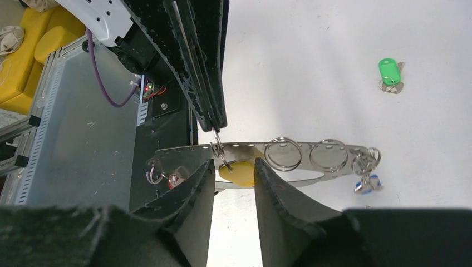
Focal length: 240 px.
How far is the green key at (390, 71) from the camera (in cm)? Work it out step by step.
Actual size ≈ 2.4 cm
Edges: (381, 74), (398, 69)
Apparent size = sqrt((398 - 381)^2 + (74 - 69)^2) = 18 px
Depth = focal length * actual size / apparent size = 240 * 2.4 / 18 = 32.0 cm
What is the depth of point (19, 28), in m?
2.23
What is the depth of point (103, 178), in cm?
50.3
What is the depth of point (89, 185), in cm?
51.4
